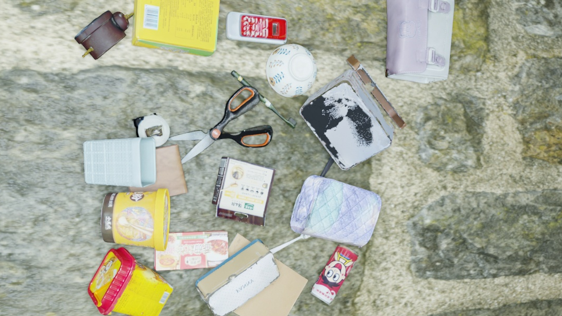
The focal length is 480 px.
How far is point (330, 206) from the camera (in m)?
1.032
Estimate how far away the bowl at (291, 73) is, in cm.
102.5
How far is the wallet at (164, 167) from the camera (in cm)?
95.8
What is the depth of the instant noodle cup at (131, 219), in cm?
90.6
